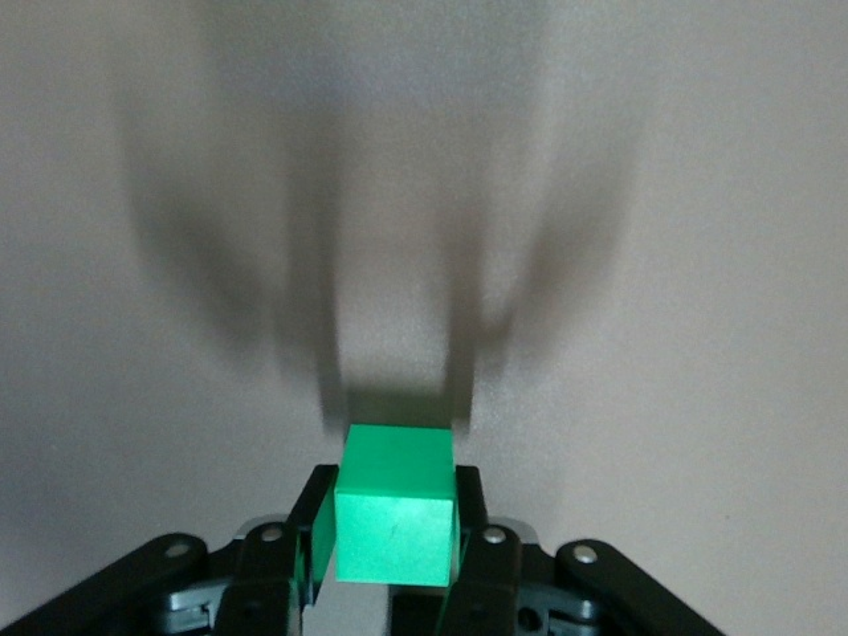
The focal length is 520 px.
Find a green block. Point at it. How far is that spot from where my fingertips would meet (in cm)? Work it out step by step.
Where the fingertips would meet: at (395, 517), depth ≈ 16.4 cm
Green block: at (395, 486), depth ≈ 14.9 cm
Ahead = object depth - fingertip depth = 14.9 - 16.4 = -1.5 cm
Right of the fingertips ≈ 0.1 cm
Down from the fingertips ≈ -1.5 cm
Total distance = sqrt(ahead^2 + right^2 + down^2) = sqrt((-1.5)^2 + 0.1^2 + (-1.5)^2) = 2.1 cm
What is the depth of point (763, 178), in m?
0.14
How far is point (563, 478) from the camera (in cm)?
18.5
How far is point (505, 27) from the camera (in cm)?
12.9
